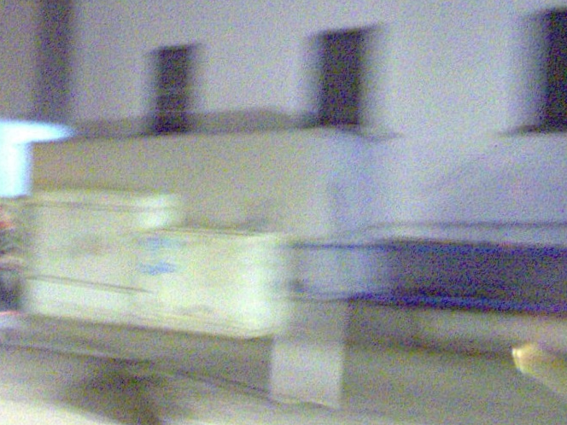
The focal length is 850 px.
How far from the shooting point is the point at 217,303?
9392mm

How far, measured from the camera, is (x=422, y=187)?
1155 cm

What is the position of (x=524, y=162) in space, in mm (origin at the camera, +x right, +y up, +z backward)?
(2780, 585, -10961)

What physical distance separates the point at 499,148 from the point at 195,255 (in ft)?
13.3

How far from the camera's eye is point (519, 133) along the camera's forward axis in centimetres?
1098

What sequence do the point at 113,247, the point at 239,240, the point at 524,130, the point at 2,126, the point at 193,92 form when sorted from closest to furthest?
the point at 239,240
the point at 113,247
the point at 524,130
the point at 193,92
the point at 2,126

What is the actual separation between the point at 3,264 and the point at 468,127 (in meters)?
6.06

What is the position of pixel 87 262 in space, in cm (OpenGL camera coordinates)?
(-241, -61, -1036)

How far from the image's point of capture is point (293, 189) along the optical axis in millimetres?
10350

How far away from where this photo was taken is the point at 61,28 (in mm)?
18058

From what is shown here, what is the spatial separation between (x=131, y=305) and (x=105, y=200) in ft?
4.20

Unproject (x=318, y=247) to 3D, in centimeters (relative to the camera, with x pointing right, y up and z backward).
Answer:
(37, -39, -1019)

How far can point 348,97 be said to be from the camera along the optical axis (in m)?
12.3

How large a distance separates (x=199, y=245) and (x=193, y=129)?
2161mm

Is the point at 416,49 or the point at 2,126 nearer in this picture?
the point at 416,49

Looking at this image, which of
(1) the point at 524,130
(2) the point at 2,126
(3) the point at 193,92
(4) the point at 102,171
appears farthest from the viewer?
(2) the point at 2,126

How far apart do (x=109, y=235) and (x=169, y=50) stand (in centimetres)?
461

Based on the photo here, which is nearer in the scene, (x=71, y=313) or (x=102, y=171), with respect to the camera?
(x=71, y=313)

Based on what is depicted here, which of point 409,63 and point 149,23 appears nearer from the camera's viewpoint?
point 409,63

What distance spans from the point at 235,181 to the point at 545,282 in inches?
148

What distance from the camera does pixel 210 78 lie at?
43.0ft

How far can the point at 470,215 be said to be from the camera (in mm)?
11271

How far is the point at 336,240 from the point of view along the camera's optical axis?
9.47m
